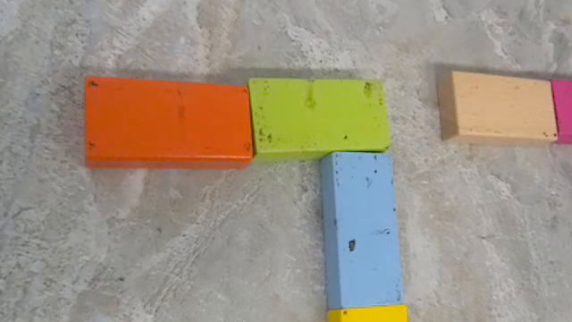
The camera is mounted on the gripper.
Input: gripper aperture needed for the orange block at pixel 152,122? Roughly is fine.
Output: approx. 31 mm
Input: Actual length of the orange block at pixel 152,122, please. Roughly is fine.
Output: approx. 60 mm
